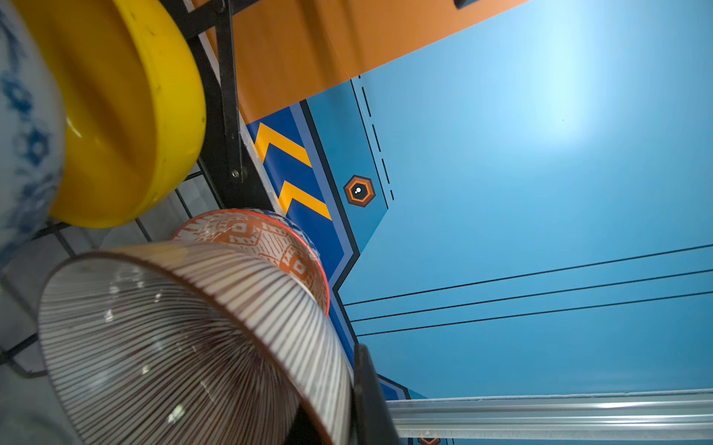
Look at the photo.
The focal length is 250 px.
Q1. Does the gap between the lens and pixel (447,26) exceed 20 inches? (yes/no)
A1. no

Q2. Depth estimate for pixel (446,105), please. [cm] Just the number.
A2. 30.8

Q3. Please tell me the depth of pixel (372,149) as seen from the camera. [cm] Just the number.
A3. 34.4

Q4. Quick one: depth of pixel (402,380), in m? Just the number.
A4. 0.510

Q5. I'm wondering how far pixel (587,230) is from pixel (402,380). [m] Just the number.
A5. 0.404

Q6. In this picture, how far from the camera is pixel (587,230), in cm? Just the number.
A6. 33.4

